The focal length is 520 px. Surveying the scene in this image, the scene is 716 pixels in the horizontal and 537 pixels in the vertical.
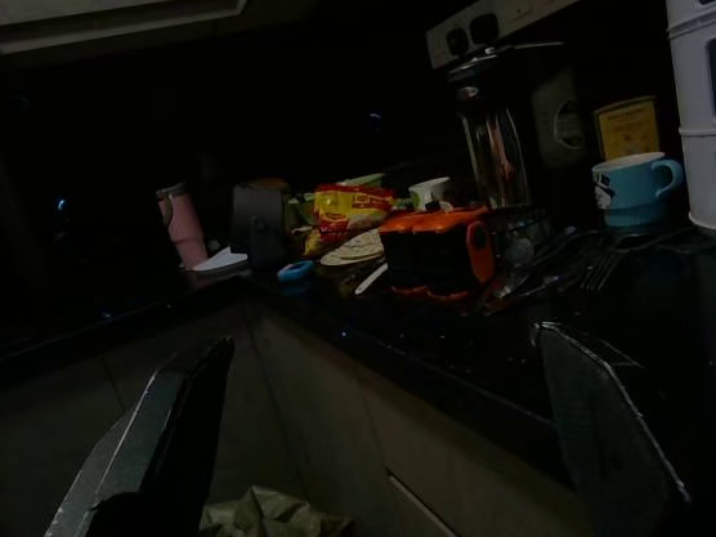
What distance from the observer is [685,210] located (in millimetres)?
658

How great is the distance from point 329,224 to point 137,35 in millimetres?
737

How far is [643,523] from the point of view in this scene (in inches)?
2.79

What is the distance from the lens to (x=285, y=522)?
99.9 cm

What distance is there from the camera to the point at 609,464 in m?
0.08

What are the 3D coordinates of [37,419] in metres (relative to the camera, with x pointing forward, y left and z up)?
(0.977, 0.614, -0.289)

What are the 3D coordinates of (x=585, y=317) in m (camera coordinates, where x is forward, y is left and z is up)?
(0.460, -0.198, -0.042)

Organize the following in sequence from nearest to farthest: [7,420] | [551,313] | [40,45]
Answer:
[551,313] < [7,420] < [40,45]

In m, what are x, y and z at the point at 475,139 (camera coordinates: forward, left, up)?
(0.781, -0.175, 0.192)

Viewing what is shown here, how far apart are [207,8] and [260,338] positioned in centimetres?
86.3

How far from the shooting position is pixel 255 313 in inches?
43.33

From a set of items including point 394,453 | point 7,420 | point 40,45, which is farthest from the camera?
point 40,45

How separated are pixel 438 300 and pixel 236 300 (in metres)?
0.60

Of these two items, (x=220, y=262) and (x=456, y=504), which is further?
(x=220, y=262)

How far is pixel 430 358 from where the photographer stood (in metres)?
0.46

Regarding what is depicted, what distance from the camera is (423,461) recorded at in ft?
1.87

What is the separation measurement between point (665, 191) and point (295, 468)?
0.94 metres

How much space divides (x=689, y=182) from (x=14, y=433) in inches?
45.54

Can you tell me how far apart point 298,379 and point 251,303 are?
230 millimetres

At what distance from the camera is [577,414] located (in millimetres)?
91

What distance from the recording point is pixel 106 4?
1218mm

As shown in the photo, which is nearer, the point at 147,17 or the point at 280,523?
the point at 280,523

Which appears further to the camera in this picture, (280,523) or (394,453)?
(280,523)
